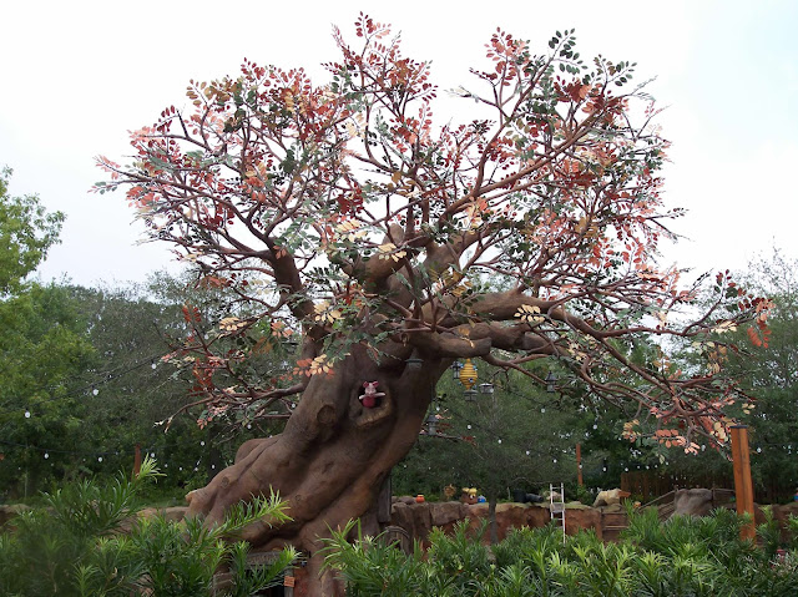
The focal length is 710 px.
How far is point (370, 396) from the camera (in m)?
7.32
